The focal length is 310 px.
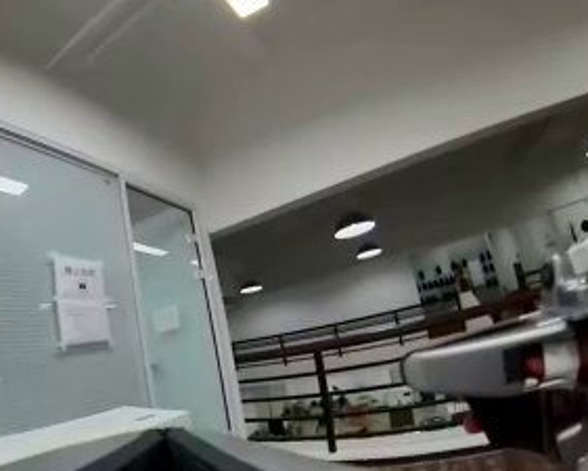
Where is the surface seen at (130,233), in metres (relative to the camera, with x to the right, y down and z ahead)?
(-0.969, -0.033, 1.746)

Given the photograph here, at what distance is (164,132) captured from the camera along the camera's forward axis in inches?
102.84

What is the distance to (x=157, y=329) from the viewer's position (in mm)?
1798

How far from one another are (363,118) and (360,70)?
437 mm

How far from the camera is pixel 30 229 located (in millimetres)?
1078

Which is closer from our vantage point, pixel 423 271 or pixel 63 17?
pixel 63 17

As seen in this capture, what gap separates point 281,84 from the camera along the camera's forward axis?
2.876m

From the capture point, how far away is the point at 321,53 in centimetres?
279.5

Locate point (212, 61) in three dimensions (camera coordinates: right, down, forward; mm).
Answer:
(-623, -1603, 2717)

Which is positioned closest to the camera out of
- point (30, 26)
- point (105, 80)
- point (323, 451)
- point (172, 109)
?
point (30, 26)

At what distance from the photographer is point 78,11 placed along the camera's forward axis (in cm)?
163.0

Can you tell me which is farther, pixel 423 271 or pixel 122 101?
pixel 423 271

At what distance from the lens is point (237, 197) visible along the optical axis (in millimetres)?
2787

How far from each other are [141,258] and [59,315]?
31.65 inches

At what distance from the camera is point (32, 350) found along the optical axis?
0.903 m

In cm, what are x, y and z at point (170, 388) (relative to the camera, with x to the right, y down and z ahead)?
(-71.8, 97.6, 174.6)

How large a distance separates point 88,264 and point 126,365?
0.585 metres

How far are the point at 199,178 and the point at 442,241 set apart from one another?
183.71 inches

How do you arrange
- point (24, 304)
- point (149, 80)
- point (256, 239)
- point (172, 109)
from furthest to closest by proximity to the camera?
point (256, 239) → point (172, 109) → point (149, 80) → point (24, 304)

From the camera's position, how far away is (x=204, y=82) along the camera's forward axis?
9.484ft

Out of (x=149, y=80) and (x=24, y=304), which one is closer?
(x=24, y=304)

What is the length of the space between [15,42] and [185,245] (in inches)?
75.06

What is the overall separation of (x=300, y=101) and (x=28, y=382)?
282.8 centimetres
